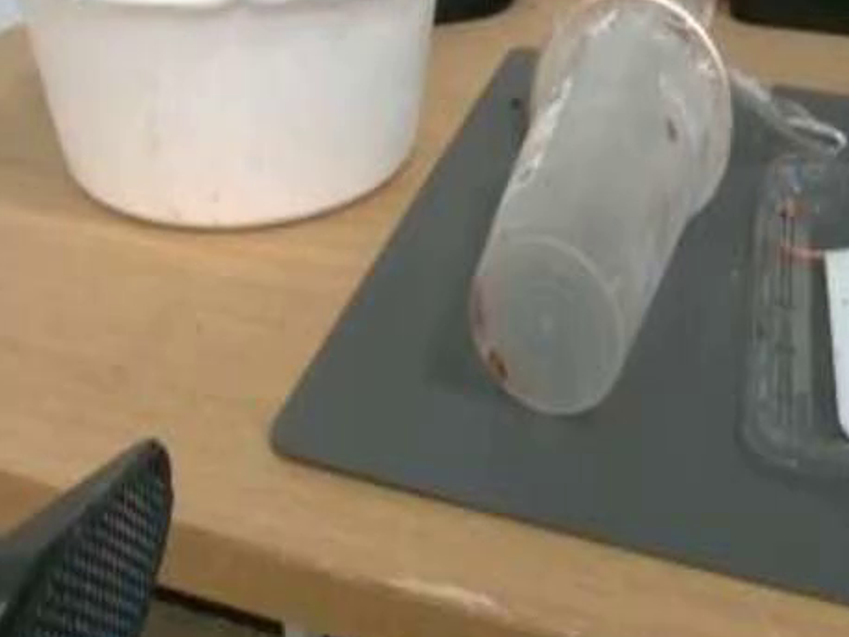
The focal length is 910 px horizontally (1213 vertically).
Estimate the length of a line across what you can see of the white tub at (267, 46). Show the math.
Actual span ≈ 18.0 cm
Edges: (32, 46), (427, 46)
Span in pixels = 427 − 32 = 395 px
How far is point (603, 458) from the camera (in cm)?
31.1
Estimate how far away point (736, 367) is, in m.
0.354
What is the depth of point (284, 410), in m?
0.325
